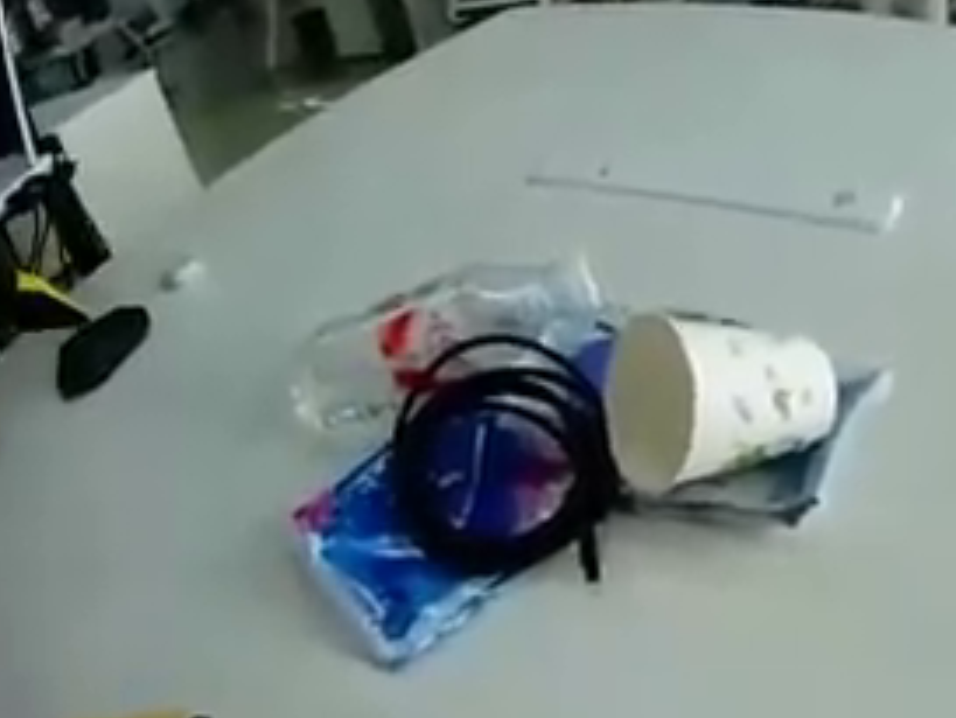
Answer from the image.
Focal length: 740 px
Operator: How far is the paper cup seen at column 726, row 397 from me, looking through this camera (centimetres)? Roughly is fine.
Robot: 27 cm.
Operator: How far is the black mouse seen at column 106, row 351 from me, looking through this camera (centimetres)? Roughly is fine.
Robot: 51 cm.
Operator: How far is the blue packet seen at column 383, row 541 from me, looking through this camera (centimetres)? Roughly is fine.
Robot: 32 cm.
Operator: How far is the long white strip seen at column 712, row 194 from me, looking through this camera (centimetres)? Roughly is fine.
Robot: 53 cm.
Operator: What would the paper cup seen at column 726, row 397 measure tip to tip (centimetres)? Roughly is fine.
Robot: 9 cm.
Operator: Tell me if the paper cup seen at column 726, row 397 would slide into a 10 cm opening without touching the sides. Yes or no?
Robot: Yes.
